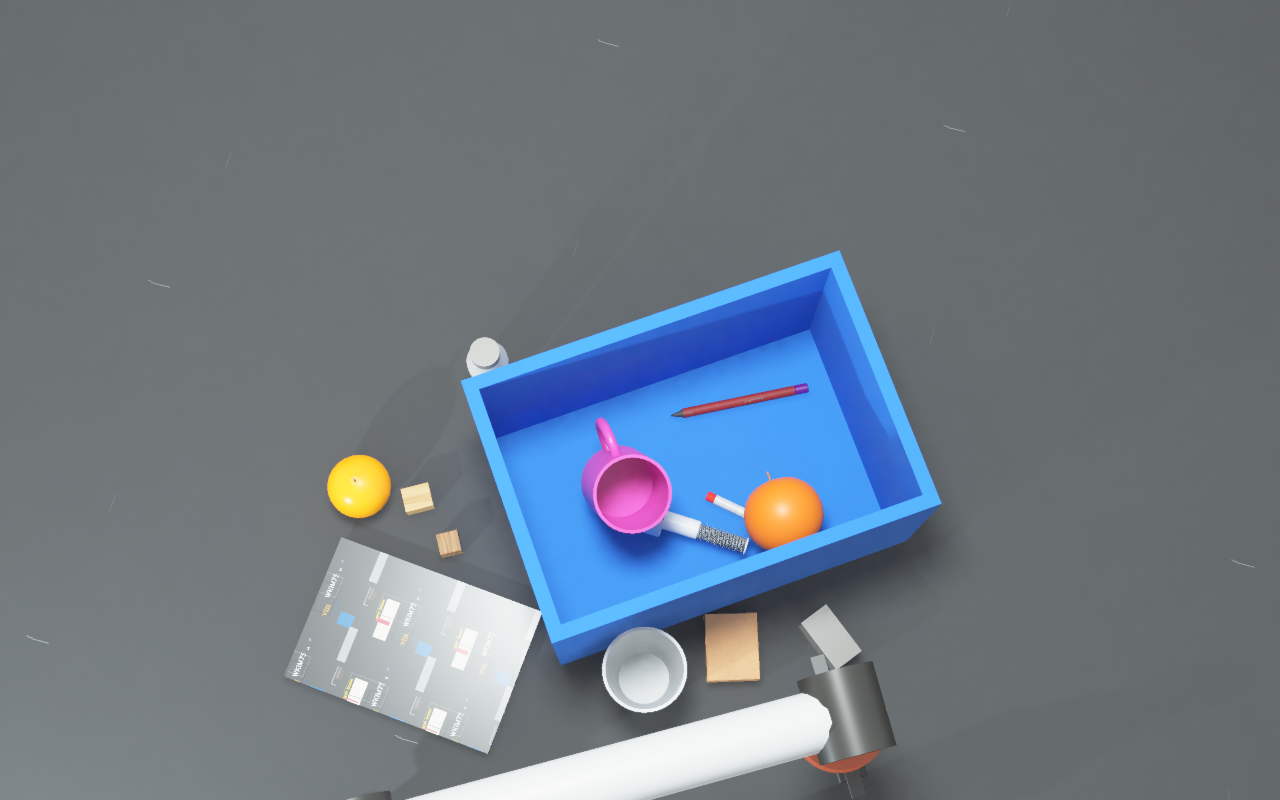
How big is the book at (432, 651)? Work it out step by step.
Real size ≈ 22.2 cm
Opposite edges: (313, 606), (515, 683)
Size in the image = √((515 − 313)² + (683 − 606)²) = 216 px
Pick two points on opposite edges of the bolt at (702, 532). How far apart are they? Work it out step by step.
Real size ≈ 9.3 cm
Opposite edges: (658, 523), (747, 541)
Size in the image = √((747 − 658)² + (541 − 523)²) = 91 px
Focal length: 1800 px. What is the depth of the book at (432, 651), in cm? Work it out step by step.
Depth = focal length × real size / size in the image = 1800 × 22.2 / 216 = 185.0 cm
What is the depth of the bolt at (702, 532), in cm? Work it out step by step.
Depth = focal length × real size / size in the image = 1800 × 9.3 / 91 = 184.0 cm
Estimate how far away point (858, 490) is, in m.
1.879
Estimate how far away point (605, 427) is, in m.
1.750
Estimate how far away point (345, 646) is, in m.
1.831
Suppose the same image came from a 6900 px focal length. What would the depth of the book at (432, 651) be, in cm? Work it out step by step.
Depth = focal length × real size / size in the image = 6900 × 22.2 / 216 = 709.2 cm
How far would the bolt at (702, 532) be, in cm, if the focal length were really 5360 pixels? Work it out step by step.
Depth = focal length × real size / size in the image = 5360 × 9.3 / 91 = 547.8 cm
